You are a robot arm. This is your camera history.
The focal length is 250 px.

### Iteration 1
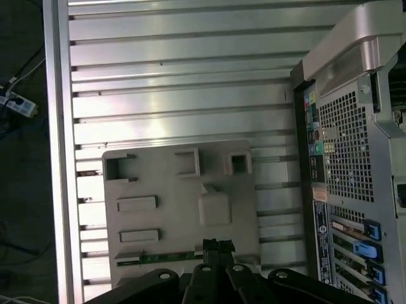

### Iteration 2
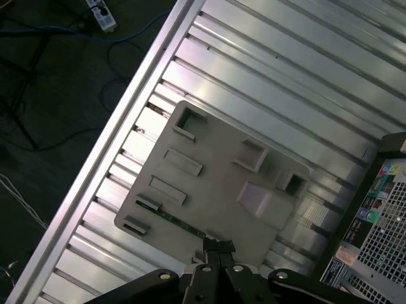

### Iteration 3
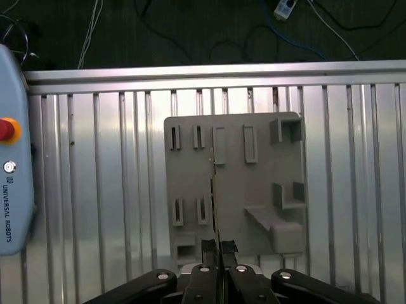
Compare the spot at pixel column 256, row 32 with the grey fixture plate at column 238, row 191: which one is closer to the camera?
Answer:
That would be the grey fixture plate at column 238, row 191.
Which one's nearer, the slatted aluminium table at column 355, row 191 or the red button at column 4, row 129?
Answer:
Closer: the red button
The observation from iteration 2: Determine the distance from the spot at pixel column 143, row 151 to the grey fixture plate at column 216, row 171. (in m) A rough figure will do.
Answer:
They're about 0.11 m apart.
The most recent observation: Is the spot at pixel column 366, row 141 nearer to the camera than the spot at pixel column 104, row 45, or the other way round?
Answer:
Closer: the spot at pixel column 366, row 141
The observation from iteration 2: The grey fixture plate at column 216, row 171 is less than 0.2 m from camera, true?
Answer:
No.
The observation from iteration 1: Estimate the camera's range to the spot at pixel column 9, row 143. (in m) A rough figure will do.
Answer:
Its depth is about 1.16 m.
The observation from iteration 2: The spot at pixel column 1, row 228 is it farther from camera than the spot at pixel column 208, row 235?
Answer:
Yes.
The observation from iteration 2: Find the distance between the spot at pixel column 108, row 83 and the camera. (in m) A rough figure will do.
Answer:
1.19 m or so.
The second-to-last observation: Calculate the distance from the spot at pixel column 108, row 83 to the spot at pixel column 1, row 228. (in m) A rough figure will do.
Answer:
roughly 0.86 m
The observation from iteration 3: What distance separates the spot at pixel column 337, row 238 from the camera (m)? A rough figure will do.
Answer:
Its depth is about 0.39 m.
